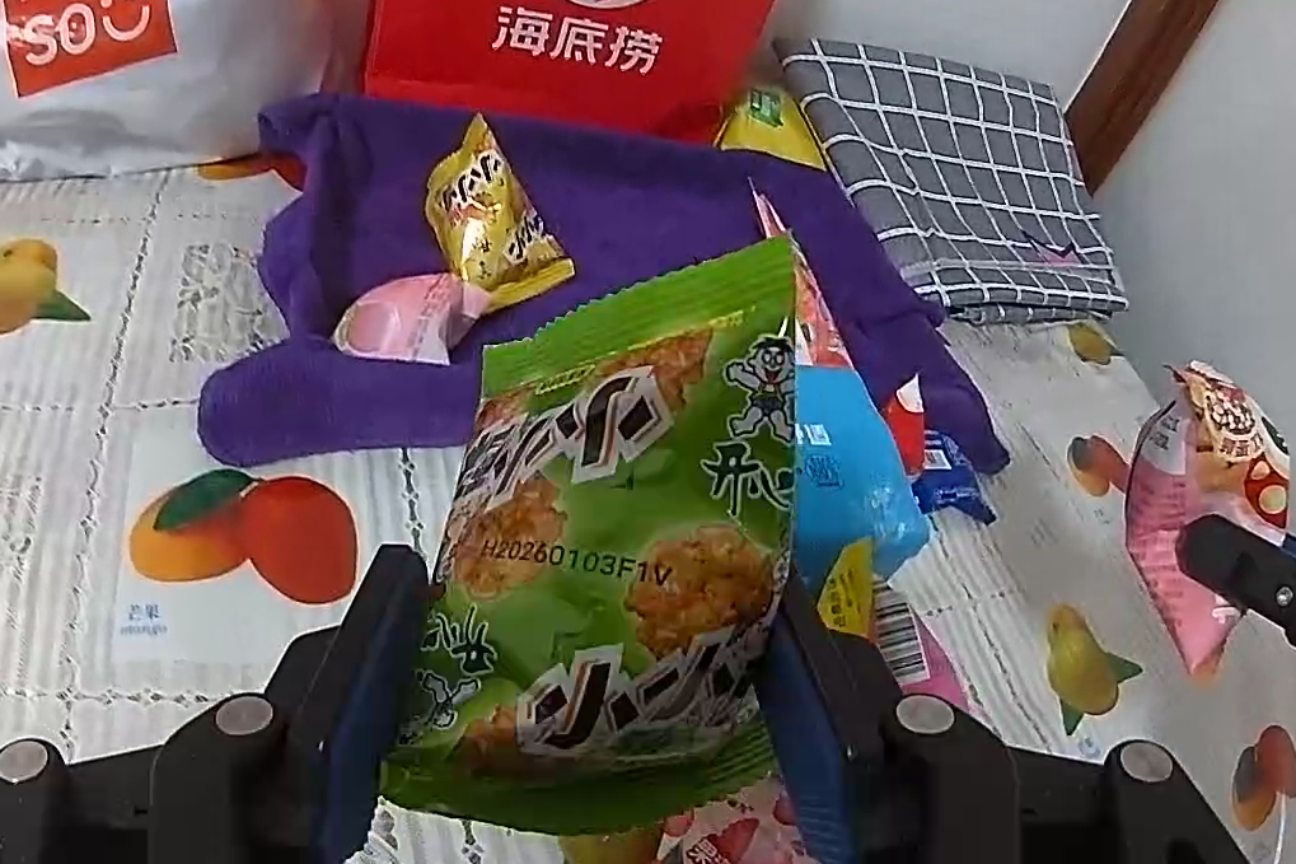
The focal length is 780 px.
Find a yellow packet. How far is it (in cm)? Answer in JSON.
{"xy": [492, 237], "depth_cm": 35.2}
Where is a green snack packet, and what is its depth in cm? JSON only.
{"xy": [620, 524], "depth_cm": 10.2}
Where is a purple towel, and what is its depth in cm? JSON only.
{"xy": [634, 209], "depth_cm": 45.4}
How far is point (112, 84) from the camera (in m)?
0.314
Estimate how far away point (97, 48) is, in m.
0.299
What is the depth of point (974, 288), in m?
0.468
